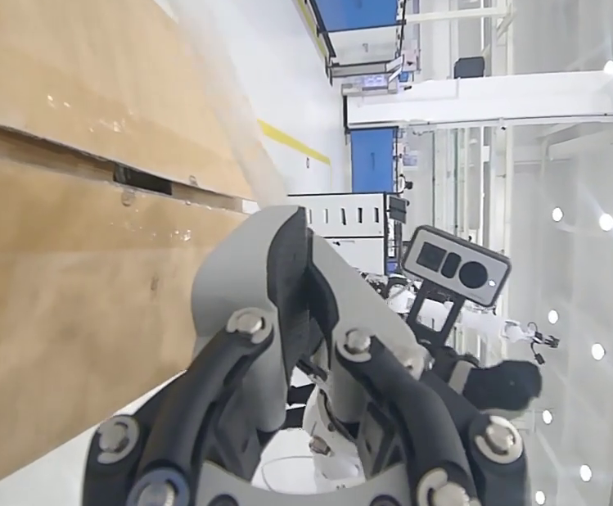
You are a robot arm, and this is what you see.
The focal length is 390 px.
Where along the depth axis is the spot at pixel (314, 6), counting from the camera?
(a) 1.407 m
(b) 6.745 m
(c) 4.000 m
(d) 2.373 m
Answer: (c)
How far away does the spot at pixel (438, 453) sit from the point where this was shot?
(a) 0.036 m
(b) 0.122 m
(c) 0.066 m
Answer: (c)
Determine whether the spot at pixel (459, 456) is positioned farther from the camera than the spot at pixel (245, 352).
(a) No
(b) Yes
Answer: (a)
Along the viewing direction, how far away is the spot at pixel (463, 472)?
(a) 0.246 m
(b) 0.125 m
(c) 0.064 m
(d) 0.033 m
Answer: (c)
